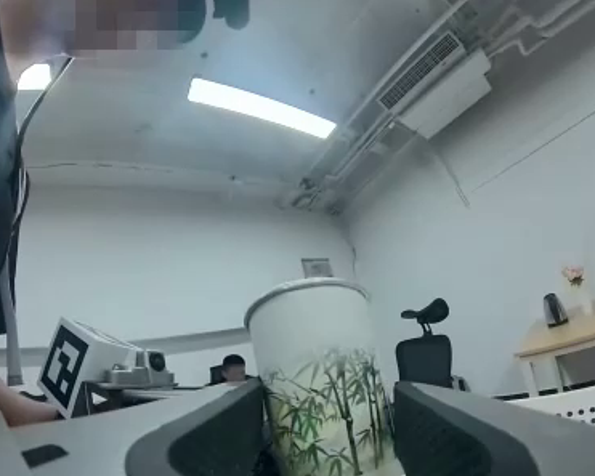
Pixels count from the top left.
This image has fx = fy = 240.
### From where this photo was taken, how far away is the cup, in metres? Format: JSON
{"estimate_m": 0.09}

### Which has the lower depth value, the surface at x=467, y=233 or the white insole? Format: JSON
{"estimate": null}

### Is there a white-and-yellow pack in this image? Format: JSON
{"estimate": false}

